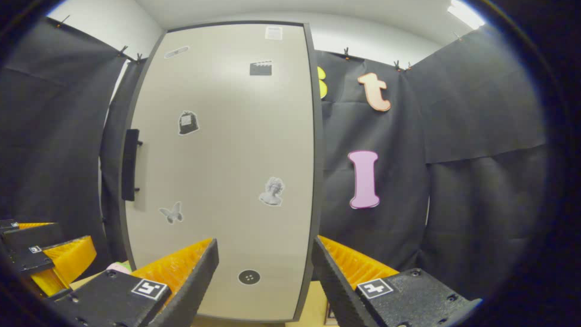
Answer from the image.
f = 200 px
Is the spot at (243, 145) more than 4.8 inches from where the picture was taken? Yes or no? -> yes
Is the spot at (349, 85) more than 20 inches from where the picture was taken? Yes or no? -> yes
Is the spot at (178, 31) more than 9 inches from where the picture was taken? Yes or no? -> yes
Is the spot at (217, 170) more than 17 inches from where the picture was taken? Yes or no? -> no
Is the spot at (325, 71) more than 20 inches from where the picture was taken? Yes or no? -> yes
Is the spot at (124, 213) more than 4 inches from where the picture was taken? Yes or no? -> yes
